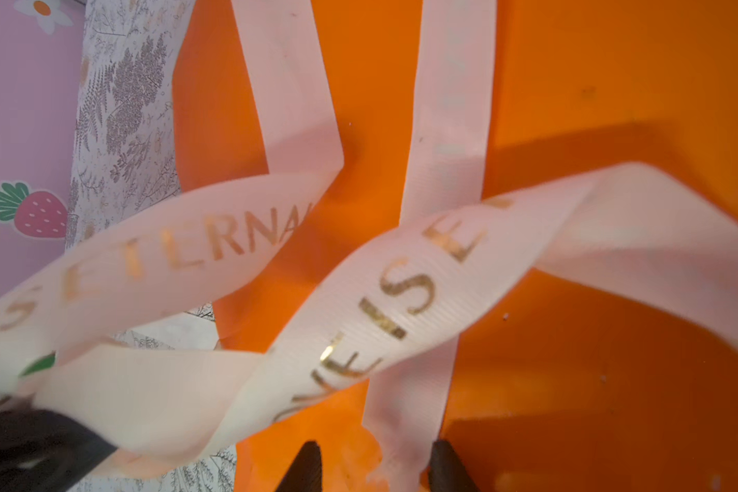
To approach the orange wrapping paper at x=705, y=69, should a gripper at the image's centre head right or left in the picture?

right

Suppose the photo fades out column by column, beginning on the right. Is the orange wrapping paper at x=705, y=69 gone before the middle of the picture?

yes

